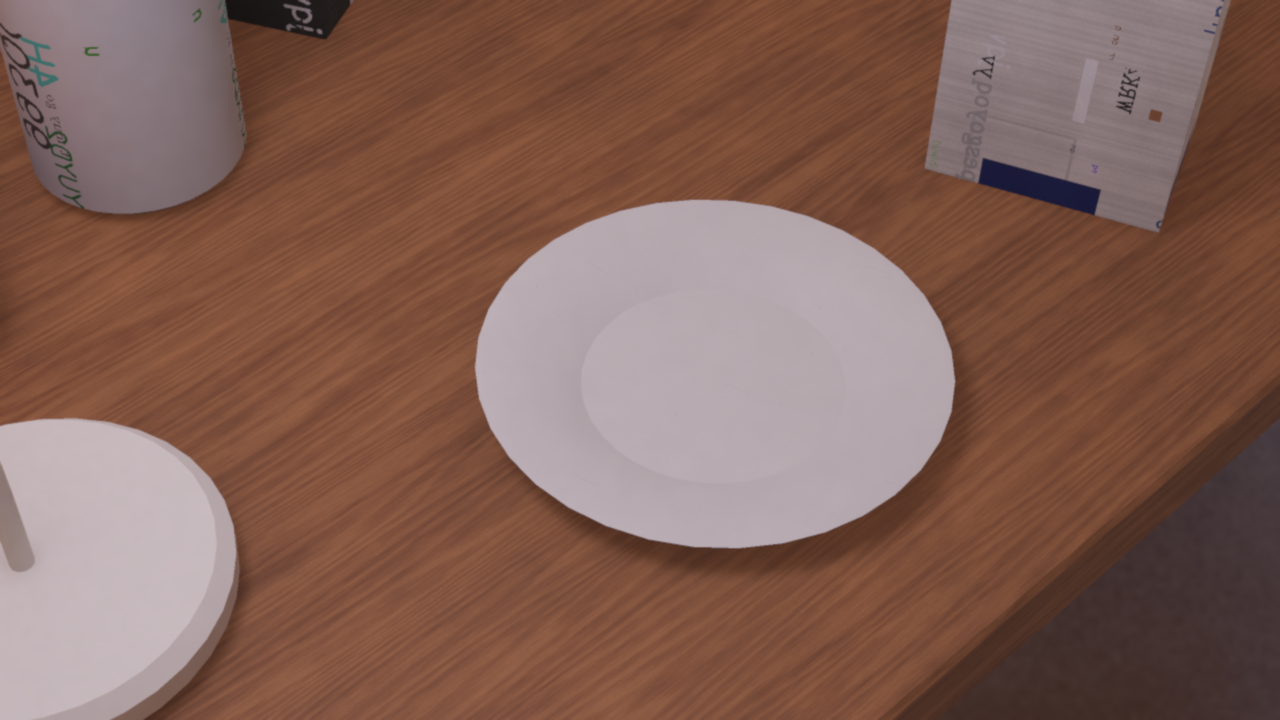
> What's the depth to the point at (411, 287)?
A. 31 centimeters
B. 14 centimeters
C. 68 centimeters
D. 150 centimeters
C.
> What depth does the camera see the plate at (715, 373) at?
A. 128 centimeters
B. 65 centimeters
C. 33 centimeters
D. 17 centimeters
B.
> From where this photo was taken, how far away is the point at (787, 460)?
A. 90 centimeters
B. 62 centimeters
C. 129 centimeters
B.
